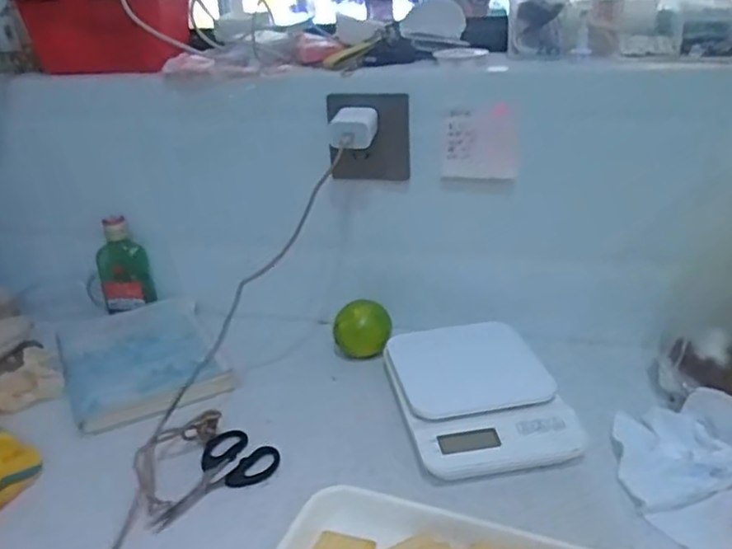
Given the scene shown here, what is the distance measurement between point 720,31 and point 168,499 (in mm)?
676

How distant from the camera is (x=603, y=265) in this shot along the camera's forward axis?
742 millimetres

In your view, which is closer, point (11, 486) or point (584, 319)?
point (11, 486)

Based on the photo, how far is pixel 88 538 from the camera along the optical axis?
0.51 metres

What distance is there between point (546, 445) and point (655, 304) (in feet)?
0.77

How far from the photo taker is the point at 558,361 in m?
0.76

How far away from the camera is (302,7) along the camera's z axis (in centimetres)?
78.7

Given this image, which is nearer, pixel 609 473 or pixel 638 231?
pixel 609 473

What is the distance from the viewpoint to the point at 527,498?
0.54 metres

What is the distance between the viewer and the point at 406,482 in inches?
21.47

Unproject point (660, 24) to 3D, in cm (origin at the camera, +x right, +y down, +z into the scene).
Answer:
(31.1, -26.4, 69.4)

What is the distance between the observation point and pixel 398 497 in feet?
1.73

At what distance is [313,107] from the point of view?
68.7cm

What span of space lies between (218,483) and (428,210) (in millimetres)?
362

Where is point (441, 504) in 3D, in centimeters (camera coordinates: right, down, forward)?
(6.0, 18.4, 52.5)

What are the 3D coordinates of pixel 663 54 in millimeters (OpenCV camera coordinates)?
(290, -214, 641)

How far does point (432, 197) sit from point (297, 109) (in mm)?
171

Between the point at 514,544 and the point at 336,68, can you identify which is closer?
the point at 514,544

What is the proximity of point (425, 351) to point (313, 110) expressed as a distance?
0.28m

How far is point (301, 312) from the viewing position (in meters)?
0.81

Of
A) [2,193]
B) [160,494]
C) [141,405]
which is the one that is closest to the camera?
[160,494]

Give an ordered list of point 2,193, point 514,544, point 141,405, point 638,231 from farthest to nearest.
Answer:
point 2,193, point 638,231, point 141,405, point 514,544

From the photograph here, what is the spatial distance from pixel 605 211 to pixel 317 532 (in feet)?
1.51
